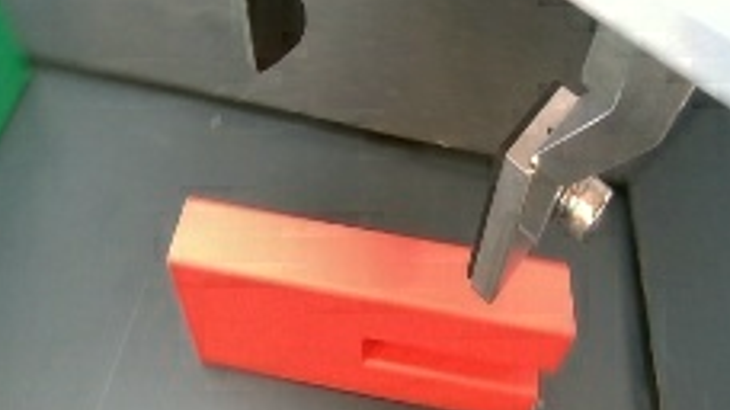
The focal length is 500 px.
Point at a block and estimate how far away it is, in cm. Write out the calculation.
Location: (366, 312)
Opposite edges: (174, 277), (565, 348)
Size in pixels = √((565 − 174)² + (348 − 277)²) = 397 px
Physical size ≈ 14.8 cm
Depth = focal length × physical size ÷ size in pixels = 500 × 14.8 ÷ 397 = 18.6 cm
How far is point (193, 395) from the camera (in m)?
0.23
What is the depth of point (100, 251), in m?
0.26
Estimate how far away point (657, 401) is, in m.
0.23
